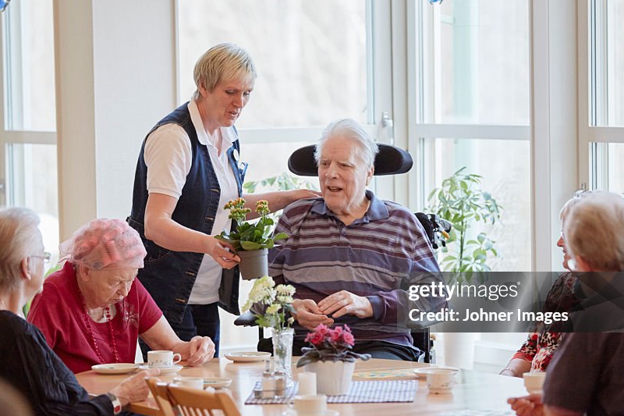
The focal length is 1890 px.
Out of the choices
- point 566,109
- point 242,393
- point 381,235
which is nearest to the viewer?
point 242,393

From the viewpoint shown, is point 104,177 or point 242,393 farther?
point 104,177

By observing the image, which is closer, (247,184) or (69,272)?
(69,272)

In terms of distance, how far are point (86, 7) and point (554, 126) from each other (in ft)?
7.08

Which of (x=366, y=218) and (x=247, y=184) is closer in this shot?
(x=366, y=218)

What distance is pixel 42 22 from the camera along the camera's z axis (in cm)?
1027

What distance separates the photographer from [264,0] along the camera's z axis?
9404 mm

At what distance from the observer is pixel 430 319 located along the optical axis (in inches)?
261

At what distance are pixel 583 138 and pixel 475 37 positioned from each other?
1.09 meters

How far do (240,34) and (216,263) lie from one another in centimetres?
260

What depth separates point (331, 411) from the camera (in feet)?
15.4

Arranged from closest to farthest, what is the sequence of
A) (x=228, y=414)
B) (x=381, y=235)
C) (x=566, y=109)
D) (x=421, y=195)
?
(x=228, y=414) → (x=381, y=235) → (x=566, y=109) → (x=421, y=195)

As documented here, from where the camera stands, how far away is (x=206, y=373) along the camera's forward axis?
5810 mm

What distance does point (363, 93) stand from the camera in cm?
990

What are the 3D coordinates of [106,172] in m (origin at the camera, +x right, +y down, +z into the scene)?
(-0.93, -0.16, 8.57)

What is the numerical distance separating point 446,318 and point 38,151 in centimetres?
315

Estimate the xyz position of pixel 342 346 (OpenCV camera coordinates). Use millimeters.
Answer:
(84, 379, 5155)

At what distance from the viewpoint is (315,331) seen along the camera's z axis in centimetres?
516

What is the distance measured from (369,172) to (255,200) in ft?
1.54

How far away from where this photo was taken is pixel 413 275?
679 cm

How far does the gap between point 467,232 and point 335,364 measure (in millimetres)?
4249

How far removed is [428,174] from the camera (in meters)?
9.81

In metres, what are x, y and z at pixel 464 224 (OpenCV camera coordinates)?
(0.73, 0.08, 9.00)
